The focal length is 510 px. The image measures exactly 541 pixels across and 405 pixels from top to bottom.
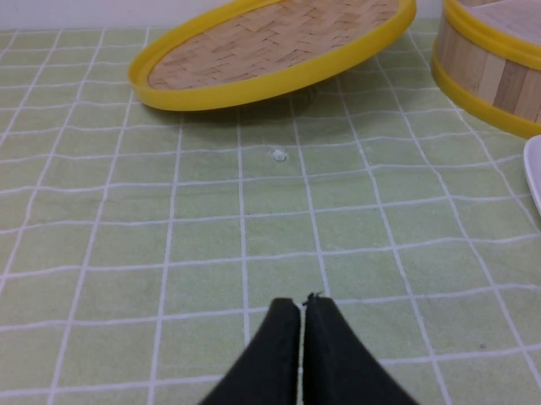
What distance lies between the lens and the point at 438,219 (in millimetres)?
337

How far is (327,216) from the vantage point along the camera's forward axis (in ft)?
1.125

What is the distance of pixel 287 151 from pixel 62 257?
179 millimetres

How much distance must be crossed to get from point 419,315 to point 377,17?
0.280 metres

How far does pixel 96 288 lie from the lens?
0.302m

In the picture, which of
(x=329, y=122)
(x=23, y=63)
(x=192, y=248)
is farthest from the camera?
(x=23, y=63)

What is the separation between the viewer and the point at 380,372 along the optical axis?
8.2 centimetres

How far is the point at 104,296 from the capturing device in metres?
0.297

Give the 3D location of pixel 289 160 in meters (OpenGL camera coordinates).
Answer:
(0.015, 0.033, -0.392)

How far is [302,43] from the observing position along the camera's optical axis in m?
0.490

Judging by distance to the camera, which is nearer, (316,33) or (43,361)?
(43,361)

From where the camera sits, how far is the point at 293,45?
492 mm

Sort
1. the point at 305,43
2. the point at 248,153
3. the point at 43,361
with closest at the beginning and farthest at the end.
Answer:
the point at 43,361, the point at 248,153, the point at 305,43

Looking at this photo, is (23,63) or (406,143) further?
(23,63)

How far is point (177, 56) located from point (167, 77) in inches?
2.17

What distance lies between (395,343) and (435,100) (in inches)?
10.35

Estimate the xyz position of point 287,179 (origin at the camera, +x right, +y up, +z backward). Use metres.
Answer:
(0.013, 0.017, -0.374)

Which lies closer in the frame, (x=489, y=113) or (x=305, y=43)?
(x=489, y=113)

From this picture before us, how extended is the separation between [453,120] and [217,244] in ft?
0.778

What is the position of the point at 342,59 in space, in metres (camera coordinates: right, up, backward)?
(0.051, 0.100, -0.356)

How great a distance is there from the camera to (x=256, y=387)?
0.254 feet

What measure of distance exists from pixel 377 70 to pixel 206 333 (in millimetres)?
330

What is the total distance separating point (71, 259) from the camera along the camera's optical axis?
1.048 ft
